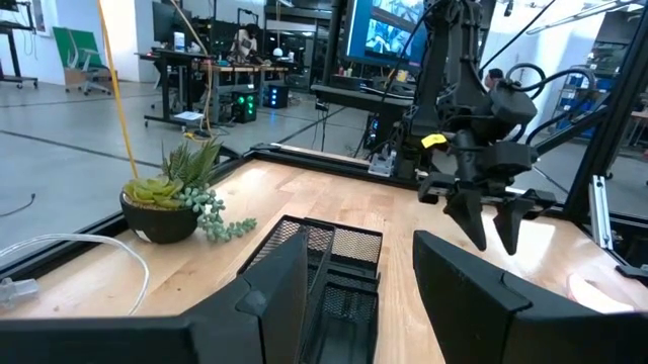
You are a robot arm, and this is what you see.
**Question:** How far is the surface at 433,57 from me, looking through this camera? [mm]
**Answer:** 648 millimetres from the camera.

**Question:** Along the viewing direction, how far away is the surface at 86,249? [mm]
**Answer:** Approximately 376 millimetres.

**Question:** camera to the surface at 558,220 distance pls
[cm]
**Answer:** Somewhere near 68.4 centimetres.

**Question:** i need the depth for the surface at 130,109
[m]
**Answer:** Estimated at 4.278 metres.

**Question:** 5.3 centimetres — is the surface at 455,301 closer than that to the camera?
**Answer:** no

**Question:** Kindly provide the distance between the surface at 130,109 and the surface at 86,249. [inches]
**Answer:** 183.4 inches

